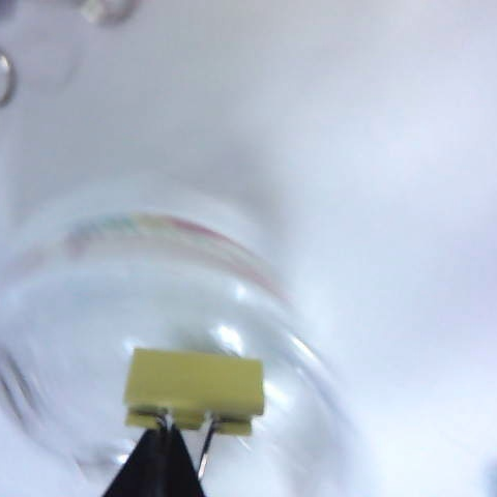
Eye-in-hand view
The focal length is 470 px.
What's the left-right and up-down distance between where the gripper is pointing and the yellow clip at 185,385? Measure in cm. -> 0.4 centimetres right and 0.7 centimetres up.
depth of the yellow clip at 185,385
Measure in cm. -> Maybe 9.6 centimetres.
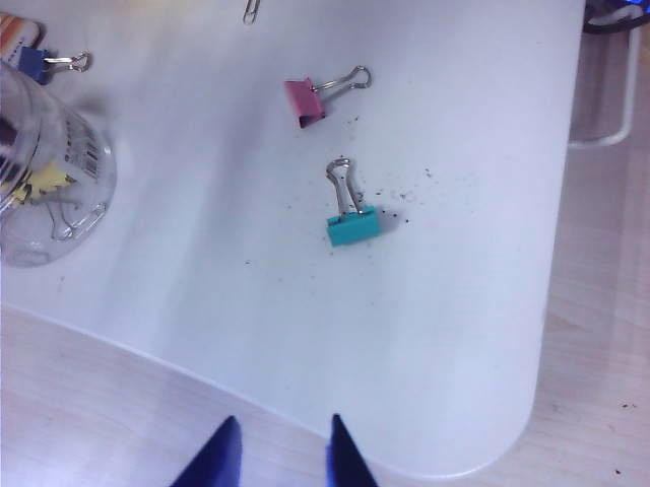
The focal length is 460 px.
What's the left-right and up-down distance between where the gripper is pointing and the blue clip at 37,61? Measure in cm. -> 19.4 centimetres left and 2.3 centimetres up.
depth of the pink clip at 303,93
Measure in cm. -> Maybe 26.2 centimetres.
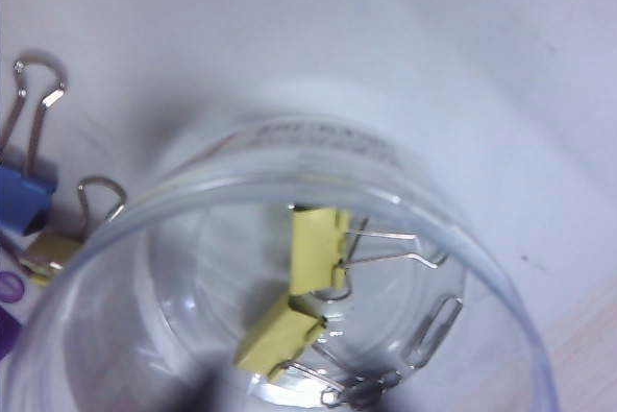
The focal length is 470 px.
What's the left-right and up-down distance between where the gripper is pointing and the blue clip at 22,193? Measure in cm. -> 8.0 centimetres left and 0.9 centimetres up.
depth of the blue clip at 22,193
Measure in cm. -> Maybe 13.3 centimetres.
